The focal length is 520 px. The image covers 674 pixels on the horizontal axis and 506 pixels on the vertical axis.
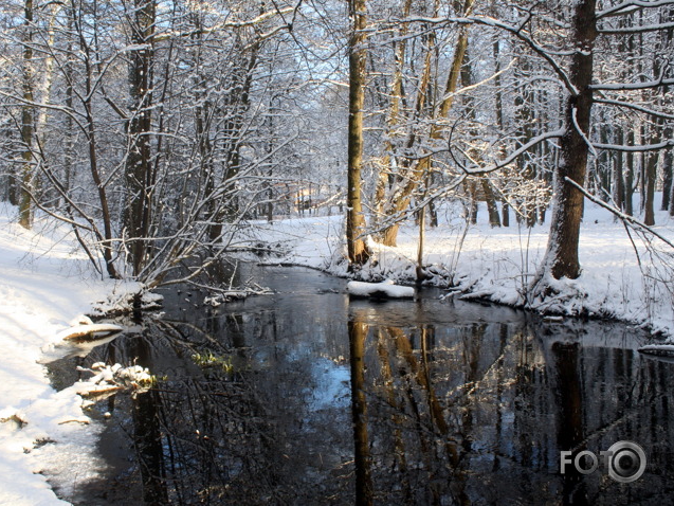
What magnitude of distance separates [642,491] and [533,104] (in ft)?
42.7

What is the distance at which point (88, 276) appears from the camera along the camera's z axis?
38.5 ft

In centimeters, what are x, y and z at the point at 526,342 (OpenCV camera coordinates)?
(322, 152, 892)

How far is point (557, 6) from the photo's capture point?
1018 cm

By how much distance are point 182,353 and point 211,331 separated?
1.46 metres

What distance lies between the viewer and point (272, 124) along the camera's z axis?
1950 cm

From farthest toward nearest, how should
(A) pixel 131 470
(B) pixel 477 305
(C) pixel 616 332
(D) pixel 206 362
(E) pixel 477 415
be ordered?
(B) pixel 477 305 → (C) pixel 616 332 → (D) pixel 206 362 → (E) pixel 477 415 → (A) pixel 131 470

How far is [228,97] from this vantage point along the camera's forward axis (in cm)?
1336

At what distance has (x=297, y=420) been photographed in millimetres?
5841

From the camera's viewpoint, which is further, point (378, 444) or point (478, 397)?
point (478, 397)

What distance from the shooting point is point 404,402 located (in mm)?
6294

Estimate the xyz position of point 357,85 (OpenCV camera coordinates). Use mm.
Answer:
(573, -4783, 14918)

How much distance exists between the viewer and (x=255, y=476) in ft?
15.3

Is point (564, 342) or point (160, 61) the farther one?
point (160, 61)

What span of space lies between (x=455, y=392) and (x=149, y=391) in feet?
12.8

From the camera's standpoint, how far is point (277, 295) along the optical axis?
13.2 meters

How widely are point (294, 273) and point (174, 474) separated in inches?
506

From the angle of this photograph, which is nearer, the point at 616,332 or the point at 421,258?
the point at 616,332

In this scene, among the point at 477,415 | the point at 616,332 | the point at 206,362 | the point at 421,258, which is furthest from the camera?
the point at 421,258

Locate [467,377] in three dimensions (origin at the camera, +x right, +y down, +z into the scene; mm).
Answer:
(1789, 1710, 7202)

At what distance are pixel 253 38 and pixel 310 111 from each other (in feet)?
31.5

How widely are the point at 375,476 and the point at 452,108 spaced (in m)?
16.4

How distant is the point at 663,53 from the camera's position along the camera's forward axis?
9.77 meters
